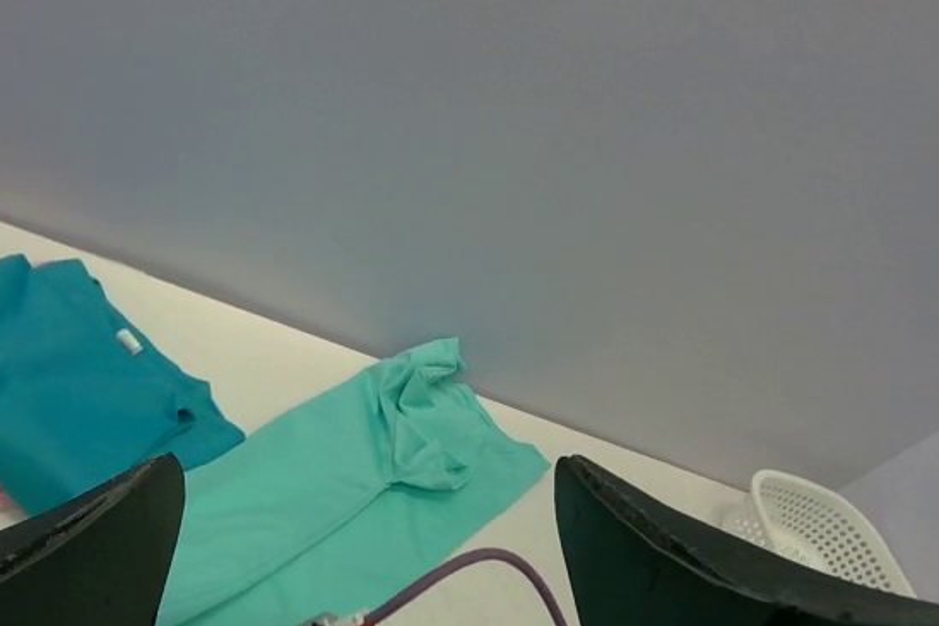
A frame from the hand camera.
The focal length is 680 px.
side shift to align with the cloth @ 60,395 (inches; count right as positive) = -10
